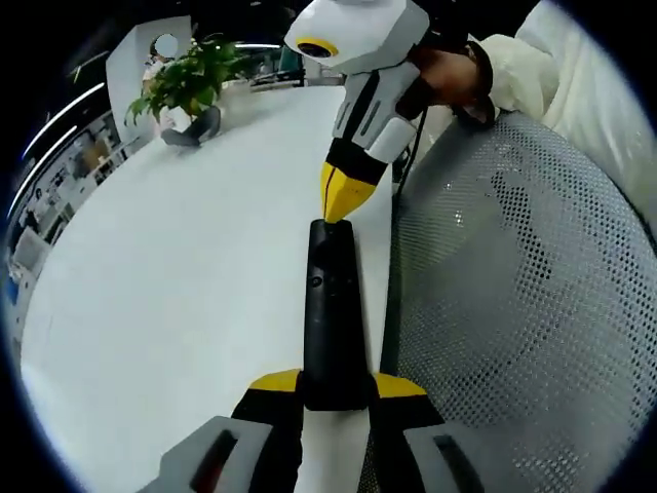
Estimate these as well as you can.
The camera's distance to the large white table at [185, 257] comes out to 183 mm.
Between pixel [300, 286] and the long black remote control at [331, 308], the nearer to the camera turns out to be the long black remote control at [331, 308].
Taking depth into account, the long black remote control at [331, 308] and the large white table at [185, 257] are 165 mm apart.
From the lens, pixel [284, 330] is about 142 mm away.
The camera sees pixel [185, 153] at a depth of 381 mm.
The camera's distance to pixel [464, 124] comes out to 155 mm.
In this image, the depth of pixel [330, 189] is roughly 157 mm.
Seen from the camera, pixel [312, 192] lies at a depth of 240 mm.
